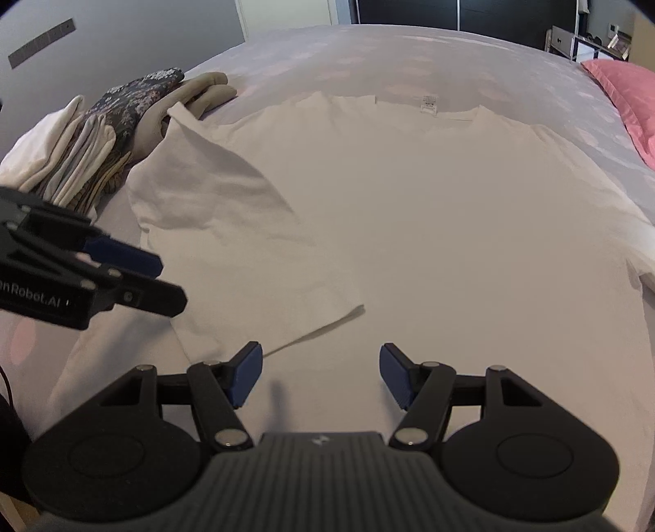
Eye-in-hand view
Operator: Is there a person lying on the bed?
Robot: No, nobody is on it.
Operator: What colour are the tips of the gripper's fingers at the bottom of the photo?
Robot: Dark blue.
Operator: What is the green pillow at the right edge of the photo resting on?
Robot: The pillow is pink, not green; it's on the bed.
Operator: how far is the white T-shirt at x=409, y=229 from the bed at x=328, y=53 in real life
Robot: approx 29.3 inches
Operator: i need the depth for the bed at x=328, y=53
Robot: Its depth is about 27.7 inches.
